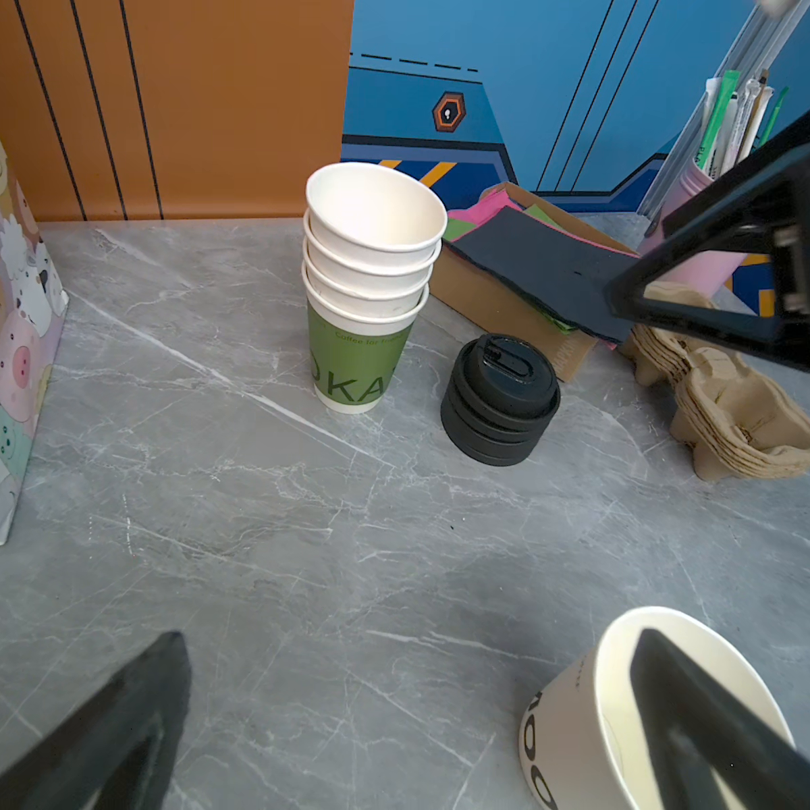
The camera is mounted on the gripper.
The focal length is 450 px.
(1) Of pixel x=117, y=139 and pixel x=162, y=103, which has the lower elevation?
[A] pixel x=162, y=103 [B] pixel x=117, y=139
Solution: [B]
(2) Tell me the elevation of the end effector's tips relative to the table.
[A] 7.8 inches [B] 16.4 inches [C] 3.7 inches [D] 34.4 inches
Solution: [A]
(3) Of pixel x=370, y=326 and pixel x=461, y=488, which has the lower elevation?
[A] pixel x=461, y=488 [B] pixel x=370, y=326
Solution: [A]
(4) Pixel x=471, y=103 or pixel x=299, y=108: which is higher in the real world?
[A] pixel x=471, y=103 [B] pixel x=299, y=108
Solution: [A]
